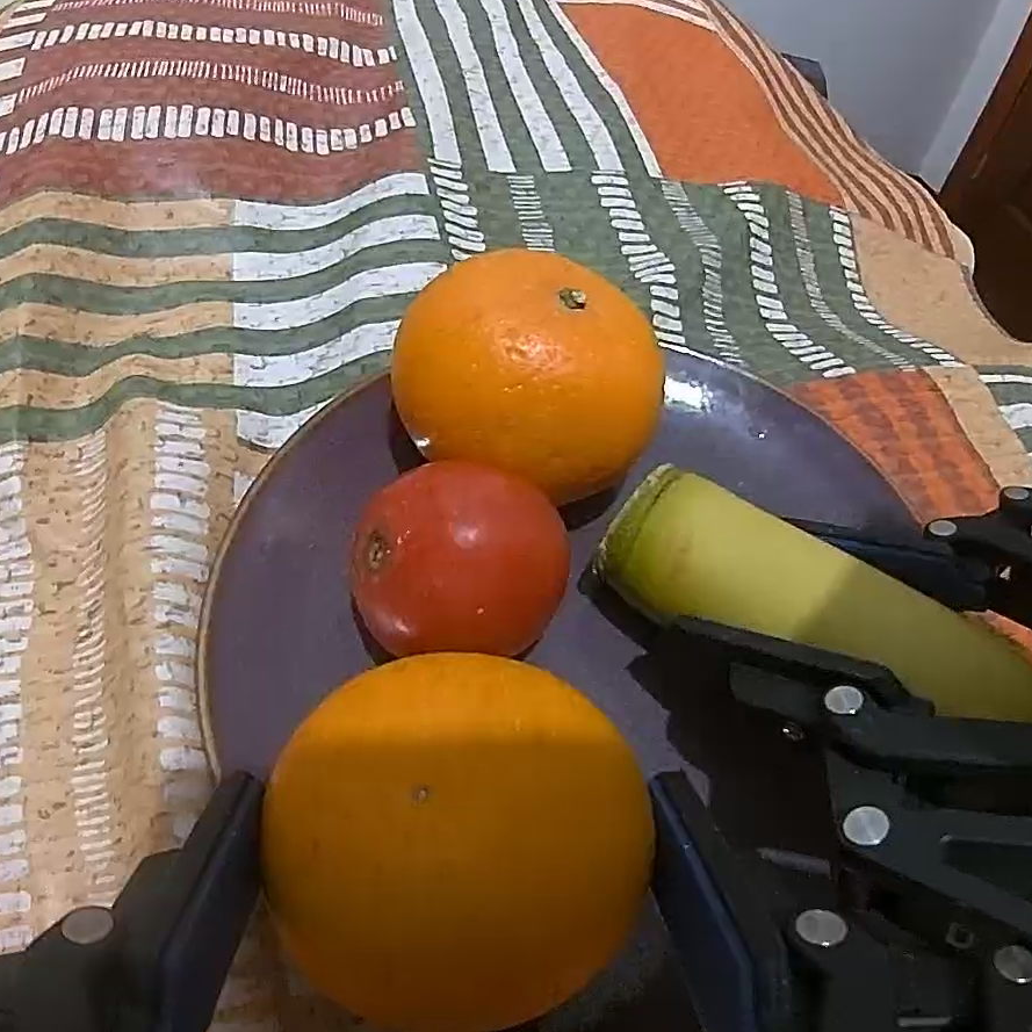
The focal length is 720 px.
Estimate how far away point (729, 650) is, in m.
0.131
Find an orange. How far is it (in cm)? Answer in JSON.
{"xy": [459, 839], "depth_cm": 8.9}
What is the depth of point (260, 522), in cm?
16.4
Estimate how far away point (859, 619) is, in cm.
12.7
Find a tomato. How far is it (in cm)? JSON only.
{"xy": [459, 555], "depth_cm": 13.5}
